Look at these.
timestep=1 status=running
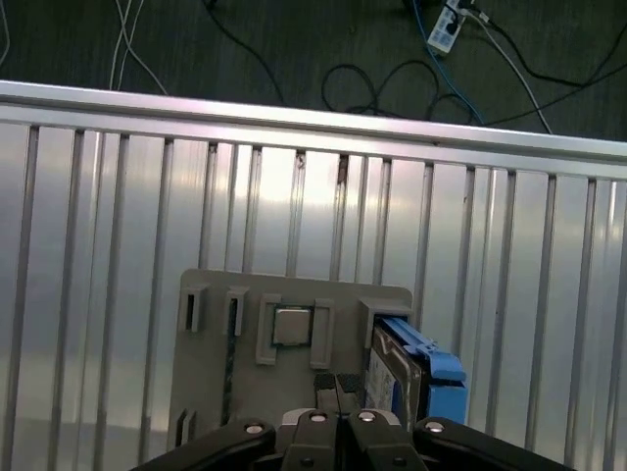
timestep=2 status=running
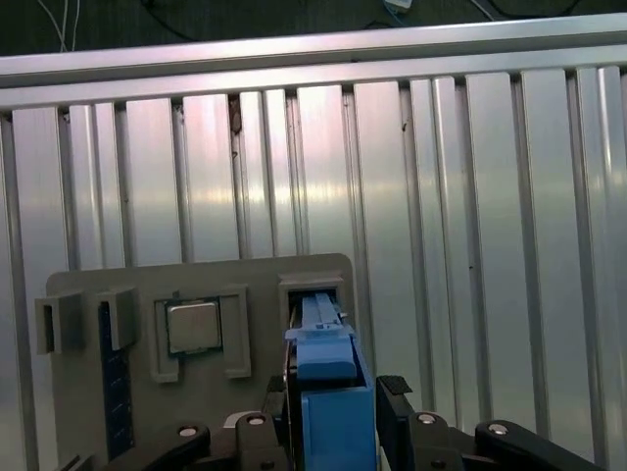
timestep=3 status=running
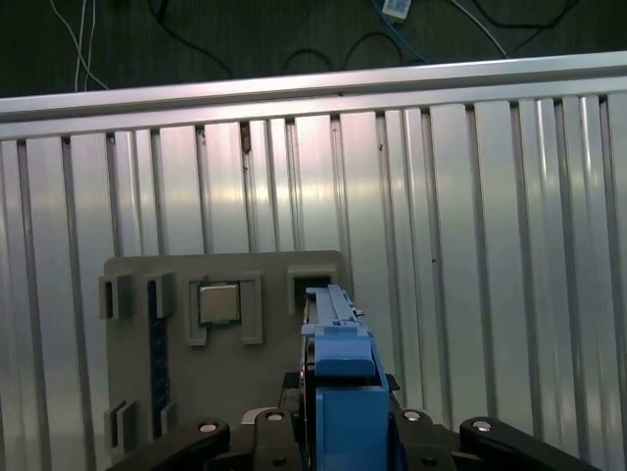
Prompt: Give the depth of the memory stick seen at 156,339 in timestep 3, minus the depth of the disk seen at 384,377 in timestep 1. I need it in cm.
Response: 5.3 cm

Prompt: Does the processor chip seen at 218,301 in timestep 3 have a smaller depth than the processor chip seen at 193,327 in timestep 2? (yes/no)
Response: no

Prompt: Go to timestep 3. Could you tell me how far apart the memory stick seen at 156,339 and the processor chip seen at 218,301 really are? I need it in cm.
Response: around 6.0 cm

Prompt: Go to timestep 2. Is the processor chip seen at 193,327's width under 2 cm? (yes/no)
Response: no

